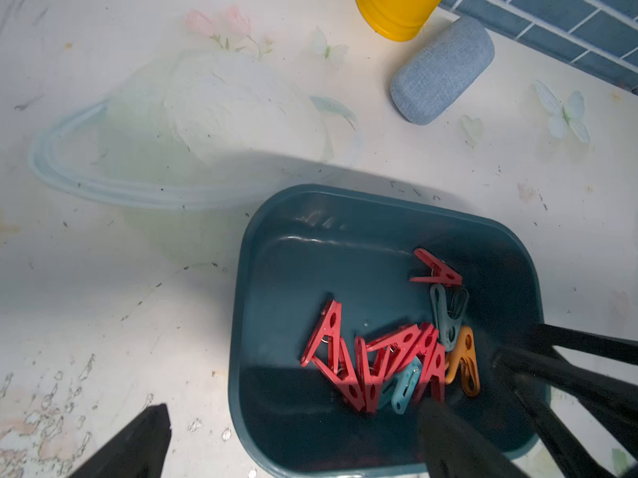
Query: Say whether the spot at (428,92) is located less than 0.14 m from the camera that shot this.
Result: nope
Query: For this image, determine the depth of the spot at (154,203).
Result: about 0.200 m
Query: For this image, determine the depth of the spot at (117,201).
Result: about 0.191 m
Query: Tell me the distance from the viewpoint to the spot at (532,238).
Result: about 0.357 m
